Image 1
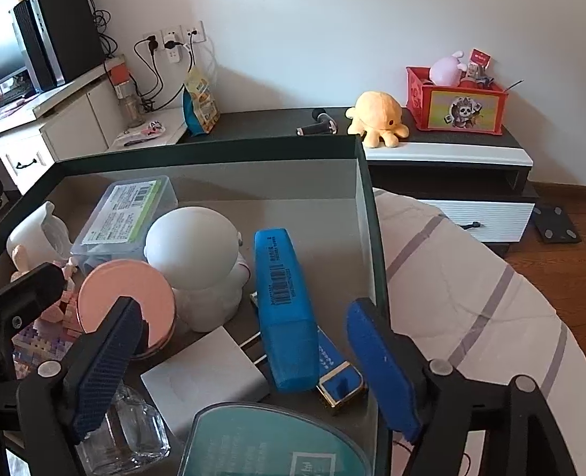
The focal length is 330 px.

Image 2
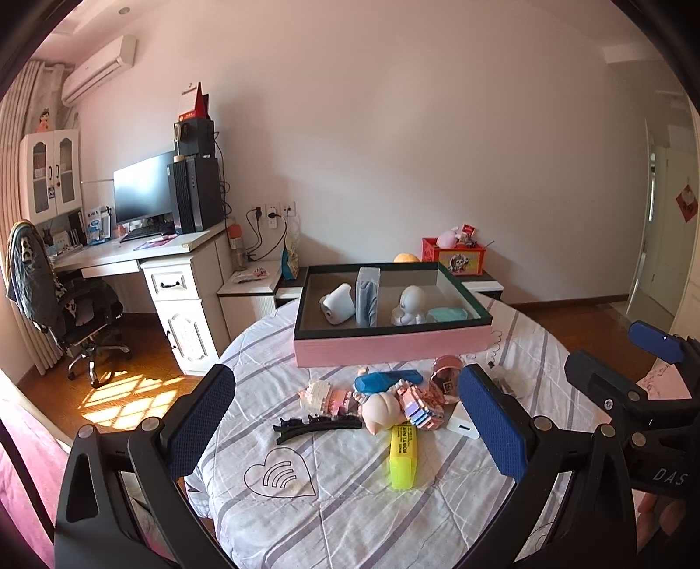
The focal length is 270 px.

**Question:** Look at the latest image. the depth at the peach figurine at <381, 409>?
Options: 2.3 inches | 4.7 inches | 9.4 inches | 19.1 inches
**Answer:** 9.4 inches

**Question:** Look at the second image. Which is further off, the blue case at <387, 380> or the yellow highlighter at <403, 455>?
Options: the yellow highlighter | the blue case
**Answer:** the blue case

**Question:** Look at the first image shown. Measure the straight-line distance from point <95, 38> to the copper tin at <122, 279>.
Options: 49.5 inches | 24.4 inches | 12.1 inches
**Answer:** 49.5 inches

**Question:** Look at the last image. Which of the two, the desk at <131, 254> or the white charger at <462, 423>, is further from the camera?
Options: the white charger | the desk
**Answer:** the desk

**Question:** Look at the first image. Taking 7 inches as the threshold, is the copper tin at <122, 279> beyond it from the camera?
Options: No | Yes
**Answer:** No

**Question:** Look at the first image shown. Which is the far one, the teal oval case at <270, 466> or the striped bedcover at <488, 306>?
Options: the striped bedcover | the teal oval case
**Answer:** the striped bedcover

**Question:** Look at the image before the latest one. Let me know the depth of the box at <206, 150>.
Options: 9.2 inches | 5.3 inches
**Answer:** 9.2 inches

